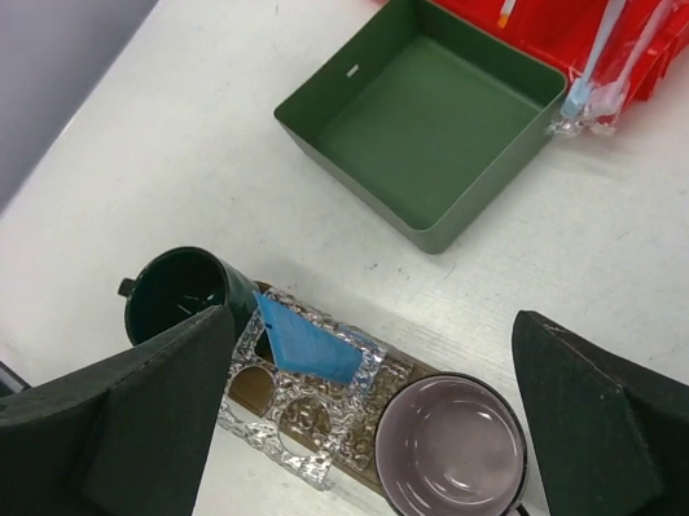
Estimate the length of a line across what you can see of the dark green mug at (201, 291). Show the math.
True size ~ 9.8 cm
Edges: (126, 298), (257, 287)
Apparent size = sqrt((257 - 126)**2 + (298 - 287)**2) = 131 px
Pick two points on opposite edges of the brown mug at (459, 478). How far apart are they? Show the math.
True size ~ 8.1 cm
Edges: (386, 498), (525, 462)
Apparent size = sqrt((525 - 386)**2 + (498 - 462)**2) = 144 px
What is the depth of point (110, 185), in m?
0.59
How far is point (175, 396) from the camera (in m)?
0.11
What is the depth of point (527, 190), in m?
0.45
